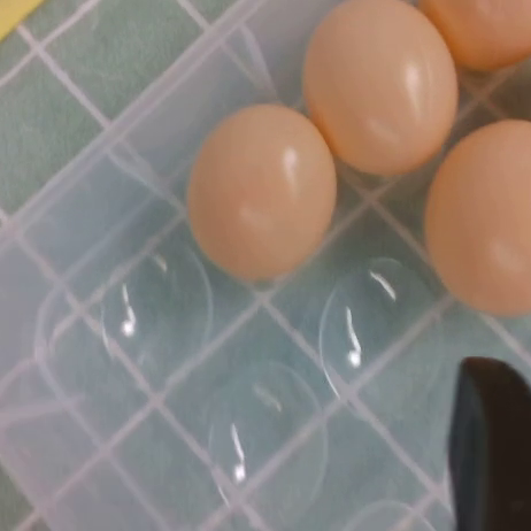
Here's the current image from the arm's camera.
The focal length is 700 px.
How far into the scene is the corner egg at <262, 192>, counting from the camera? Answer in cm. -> roughly 18.0 centimeters
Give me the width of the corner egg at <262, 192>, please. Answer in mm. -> roughly 41 millimeters
